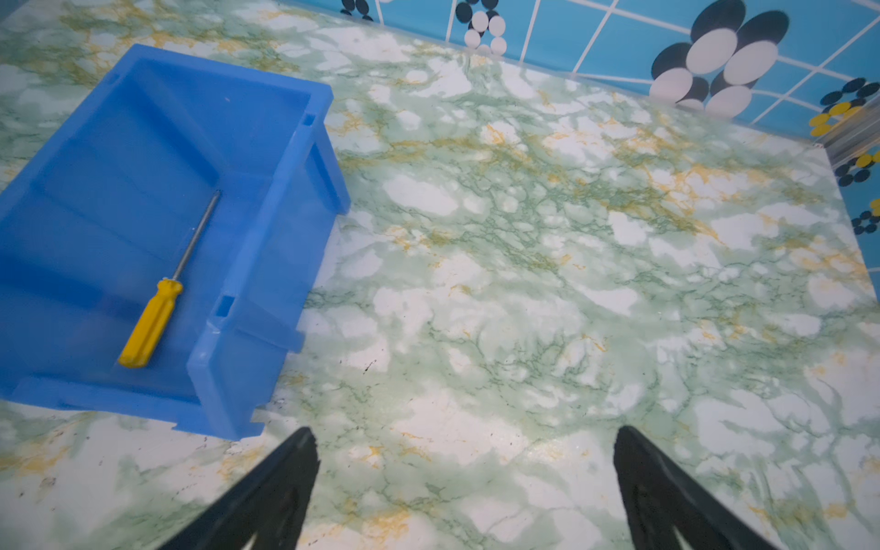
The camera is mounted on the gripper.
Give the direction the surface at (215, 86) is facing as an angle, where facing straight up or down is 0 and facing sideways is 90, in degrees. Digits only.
87
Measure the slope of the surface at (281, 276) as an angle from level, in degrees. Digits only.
88
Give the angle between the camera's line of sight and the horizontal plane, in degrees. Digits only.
67
